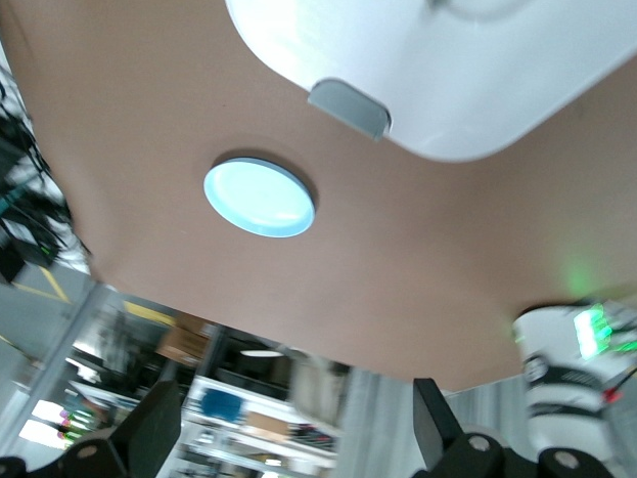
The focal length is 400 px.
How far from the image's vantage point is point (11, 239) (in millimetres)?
941

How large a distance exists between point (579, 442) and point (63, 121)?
38.18 inches

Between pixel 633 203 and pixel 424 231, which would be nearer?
pixel 633 203

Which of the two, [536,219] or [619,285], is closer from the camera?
[536,219]

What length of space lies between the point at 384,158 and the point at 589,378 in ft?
1.70

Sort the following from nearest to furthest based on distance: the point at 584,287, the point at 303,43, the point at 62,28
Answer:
the point at 303,43 → the point at 62,28 → the point at 584,287

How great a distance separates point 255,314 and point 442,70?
3.122ft

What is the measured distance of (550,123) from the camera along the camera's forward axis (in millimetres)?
446

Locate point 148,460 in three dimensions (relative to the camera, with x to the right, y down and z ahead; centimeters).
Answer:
(-5.3, 6.9, 12.2)

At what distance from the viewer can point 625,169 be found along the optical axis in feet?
1.56

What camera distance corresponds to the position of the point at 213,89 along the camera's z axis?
51.2cm

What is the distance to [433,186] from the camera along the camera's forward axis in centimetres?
57.1

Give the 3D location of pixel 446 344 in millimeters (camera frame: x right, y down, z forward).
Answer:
(331, 273, 1019)

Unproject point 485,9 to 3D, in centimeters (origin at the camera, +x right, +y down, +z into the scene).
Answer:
(9.9, -13.6, 23.3)

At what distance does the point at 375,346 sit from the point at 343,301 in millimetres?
274

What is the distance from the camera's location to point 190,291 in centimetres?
108.5

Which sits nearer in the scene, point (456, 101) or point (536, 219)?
point (456, 101)

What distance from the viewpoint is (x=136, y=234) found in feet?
2.89

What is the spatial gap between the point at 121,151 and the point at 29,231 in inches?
17.92

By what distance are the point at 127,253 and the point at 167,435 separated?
3.064ft

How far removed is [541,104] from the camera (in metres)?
0.28

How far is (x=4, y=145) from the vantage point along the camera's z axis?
69.8 centimetres

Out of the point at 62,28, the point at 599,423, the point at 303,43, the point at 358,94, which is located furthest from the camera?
the point at 599,423
